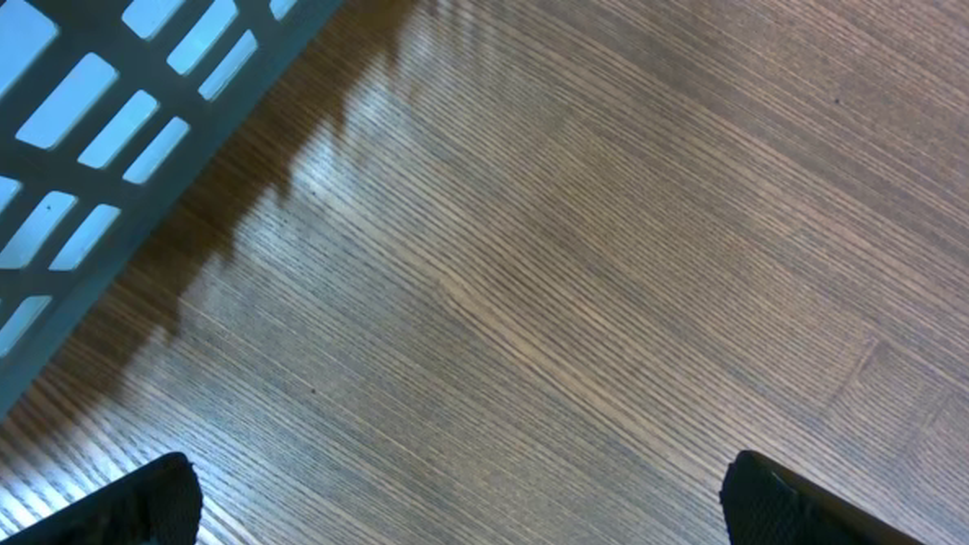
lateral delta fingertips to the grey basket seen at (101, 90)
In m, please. 0.093 m left
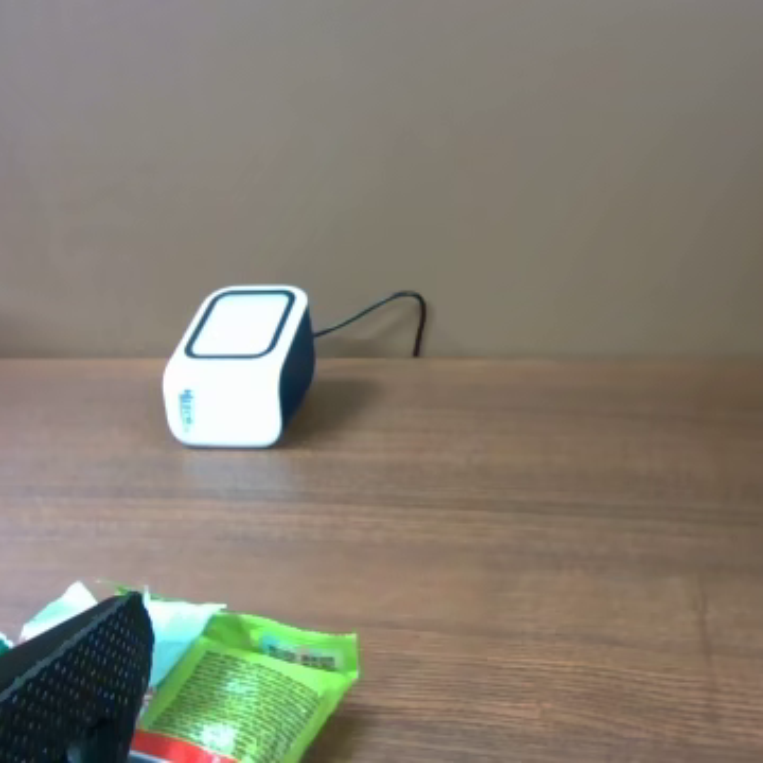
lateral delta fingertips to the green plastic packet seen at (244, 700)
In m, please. 0.091 m left
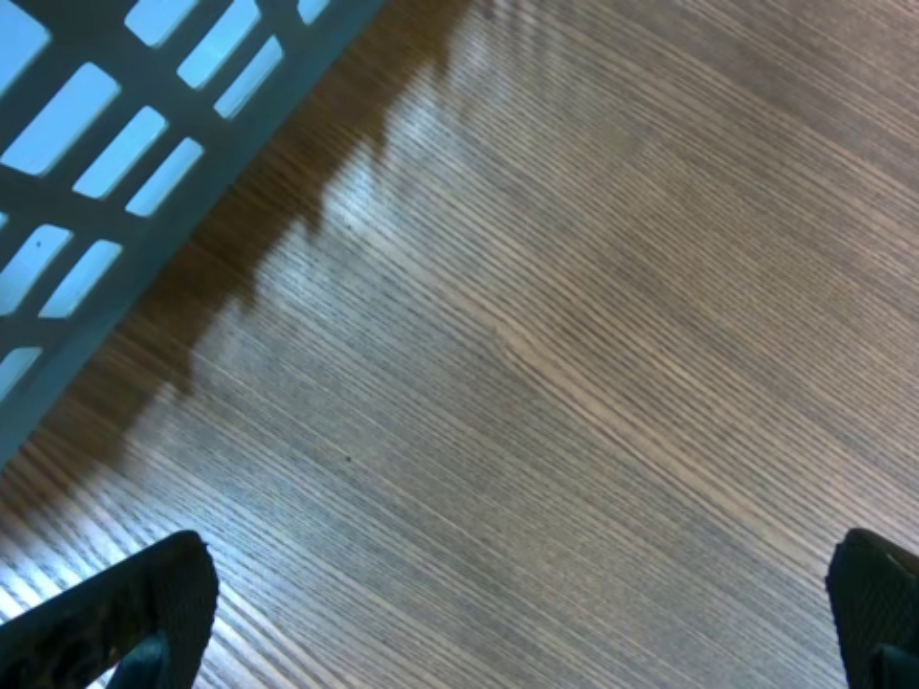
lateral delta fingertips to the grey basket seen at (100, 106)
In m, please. 0.095 m left
